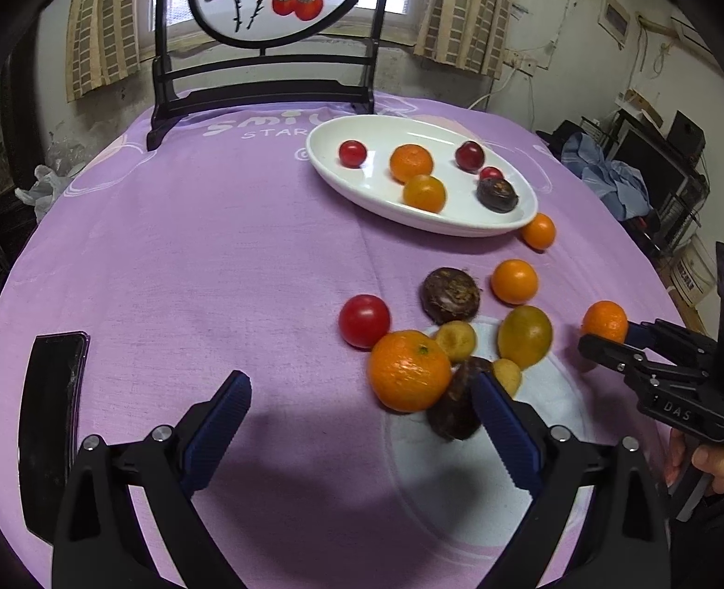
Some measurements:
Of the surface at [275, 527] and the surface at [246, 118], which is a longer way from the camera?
the surface at [246, 118]
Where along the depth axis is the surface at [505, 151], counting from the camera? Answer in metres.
0.399m
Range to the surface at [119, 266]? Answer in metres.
0.167m
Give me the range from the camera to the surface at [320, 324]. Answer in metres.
0.168m
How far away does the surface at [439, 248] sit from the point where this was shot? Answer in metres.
0.227m
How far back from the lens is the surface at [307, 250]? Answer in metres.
0.203m
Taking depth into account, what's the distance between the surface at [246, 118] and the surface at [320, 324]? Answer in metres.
0.376m
